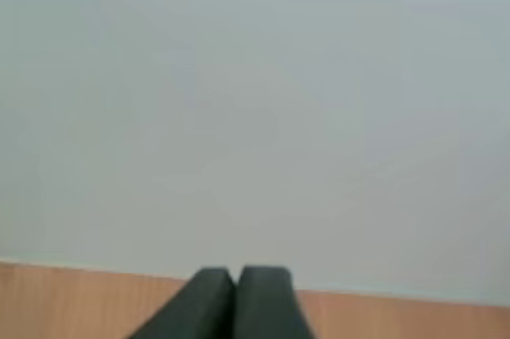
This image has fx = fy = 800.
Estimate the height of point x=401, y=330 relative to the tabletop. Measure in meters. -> 0.000
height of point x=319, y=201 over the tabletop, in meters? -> 0.071
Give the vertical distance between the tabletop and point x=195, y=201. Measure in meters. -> 0.060
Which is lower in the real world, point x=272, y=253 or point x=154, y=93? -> point x=272, y=253
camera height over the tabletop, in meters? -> 0.345
